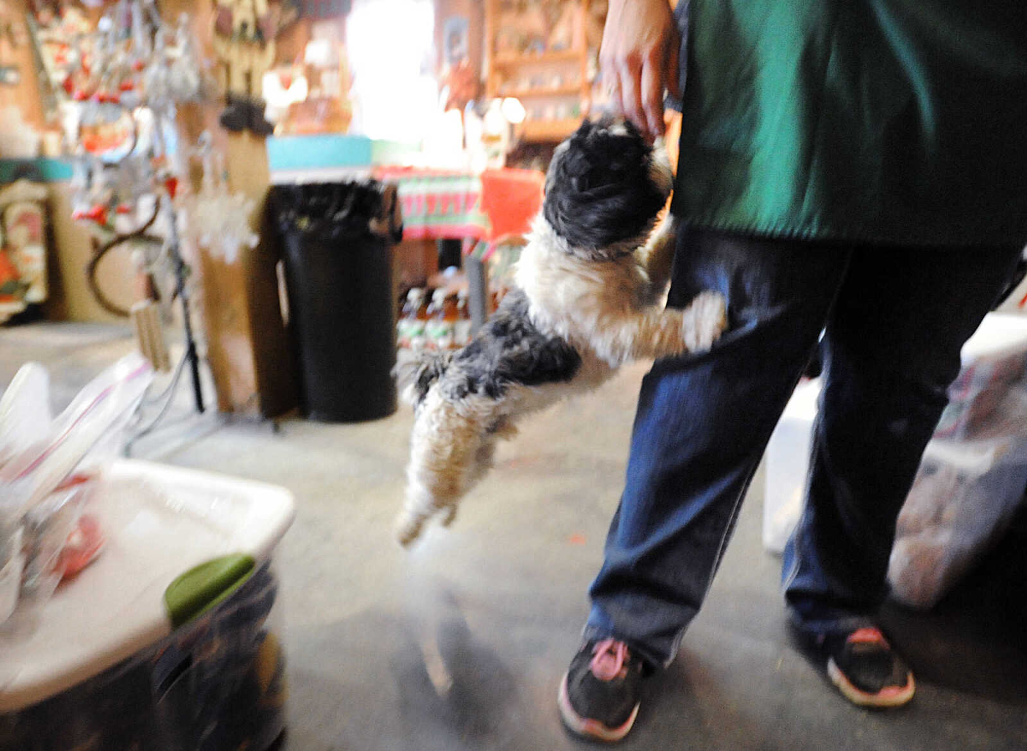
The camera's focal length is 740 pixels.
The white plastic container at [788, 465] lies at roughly 1397 mm from the camera.
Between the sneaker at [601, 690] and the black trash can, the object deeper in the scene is the black trash can.
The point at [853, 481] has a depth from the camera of 1089 mm.
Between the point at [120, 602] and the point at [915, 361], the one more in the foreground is the point at [120, 602].
